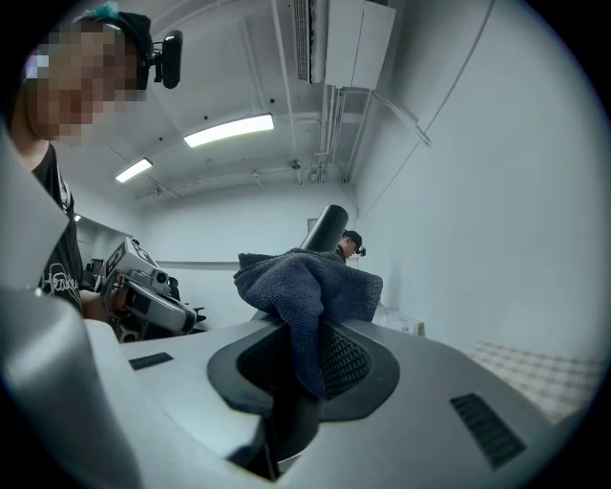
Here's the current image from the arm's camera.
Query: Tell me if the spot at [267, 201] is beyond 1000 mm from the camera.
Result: Yes.
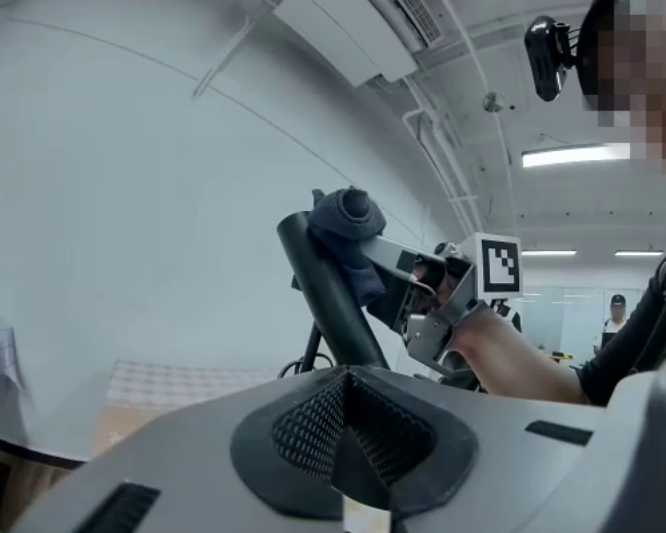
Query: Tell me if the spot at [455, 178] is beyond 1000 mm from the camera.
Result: Yes.
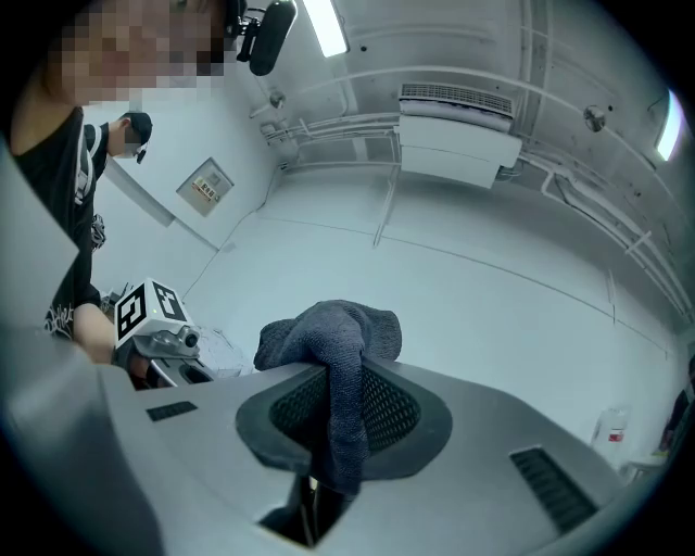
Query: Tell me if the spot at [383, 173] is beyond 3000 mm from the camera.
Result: No.
